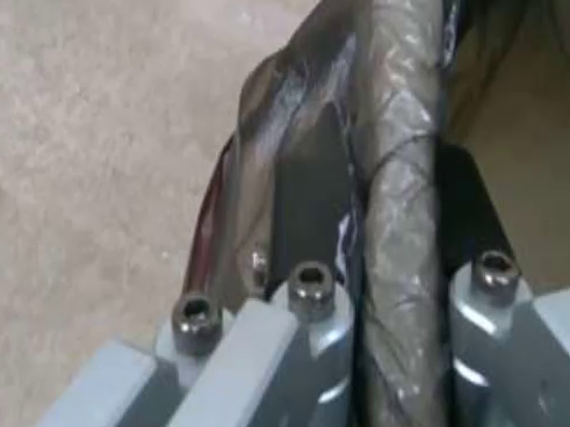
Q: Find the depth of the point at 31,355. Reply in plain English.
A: Estimated at 0.394 meters.
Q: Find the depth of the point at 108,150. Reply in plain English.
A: Estimated at 0.462 meters.
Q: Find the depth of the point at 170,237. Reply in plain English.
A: Estimated at 0.450 meters.
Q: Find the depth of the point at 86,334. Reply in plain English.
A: Estimated at 0.408 meters.
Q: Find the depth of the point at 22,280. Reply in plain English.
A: Estimated at 0.409 meters.
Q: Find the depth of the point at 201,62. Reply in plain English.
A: Estimated at 0.514 meters.
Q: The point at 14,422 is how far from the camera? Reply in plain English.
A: About 0.377 meters from the camera.
